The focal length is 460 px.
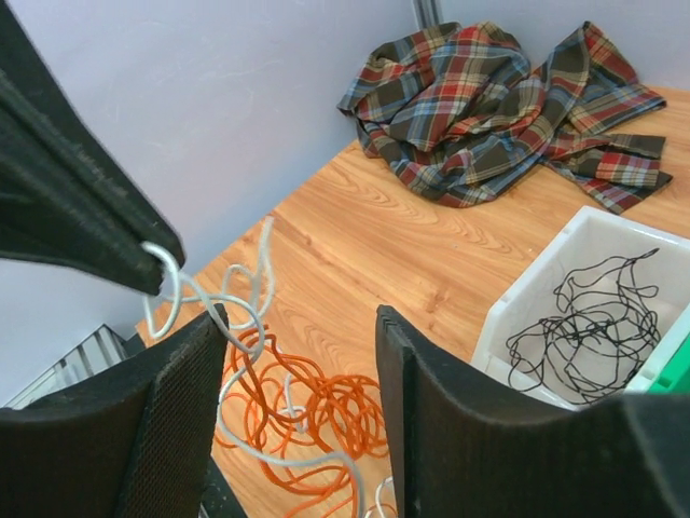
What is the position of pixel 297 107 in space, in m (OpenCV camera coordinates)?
(-0.076, -0.238, 0.723)

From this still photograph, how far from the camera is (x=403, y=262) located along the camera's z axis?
1.853 feet

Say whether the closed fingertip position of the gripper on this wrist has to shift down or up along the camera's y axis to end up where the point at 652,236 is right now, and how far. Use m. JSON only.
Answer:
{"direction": "up", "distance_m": 0.037}

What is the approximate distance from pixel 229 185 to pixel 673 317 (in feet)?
1.876

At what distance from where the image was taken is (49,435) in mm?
50

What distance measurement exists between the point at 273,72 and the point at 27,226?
0.612 metres

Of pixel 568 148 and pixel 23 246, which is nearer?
pixel 23 246

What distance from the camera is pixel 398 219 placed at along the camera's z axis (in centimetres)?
61.5

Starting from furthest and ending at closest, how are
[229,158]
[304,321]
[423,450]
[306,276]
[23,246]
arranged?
1. [229,158]
2. [306,276]
3. [304,321]
4. [23,246]
5. [423,450]

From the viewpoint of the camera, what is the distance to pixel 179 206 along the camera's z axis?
2.195ft

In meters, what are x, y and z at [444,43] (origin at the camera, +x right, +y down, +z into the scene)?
(0.149, -0.324, 0.702)

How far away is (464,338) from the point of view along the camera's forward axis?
474mm

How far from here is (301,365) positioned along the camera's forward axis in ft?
1.675

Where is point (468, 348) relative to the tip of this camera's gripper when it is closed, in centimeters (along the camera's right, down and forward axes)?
(13.5, 6.9, 31.7)

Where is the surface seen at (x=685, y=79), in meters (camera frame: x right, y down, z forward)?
(0.418, -0.221, 0.586)

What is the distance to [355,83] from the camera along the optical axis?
76.7cm

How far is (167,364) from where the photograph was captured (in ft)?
0.304

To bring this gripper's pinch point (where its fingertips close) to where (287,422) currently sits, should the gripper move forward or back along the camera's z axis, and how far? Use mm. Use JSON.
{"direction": "forward", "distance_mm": 319}

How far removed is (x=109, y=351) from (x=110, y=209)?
0.608 m

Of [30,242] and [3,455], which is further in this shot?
[30,242]

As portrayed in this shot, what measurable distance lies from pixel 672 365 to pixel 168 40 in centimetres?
60.9

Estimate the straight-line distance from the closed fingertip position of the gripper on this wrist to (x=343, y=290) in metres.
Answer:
0.419

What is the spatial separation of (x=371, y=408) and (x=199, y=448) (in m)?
0.363

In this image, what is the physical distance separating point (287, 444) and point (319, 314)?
0.154 metres

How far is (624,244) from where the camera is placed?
41.1 cm

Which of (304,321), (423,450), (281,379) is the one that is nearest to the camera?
(423,450)

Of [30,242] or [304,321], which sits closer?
[30,242]
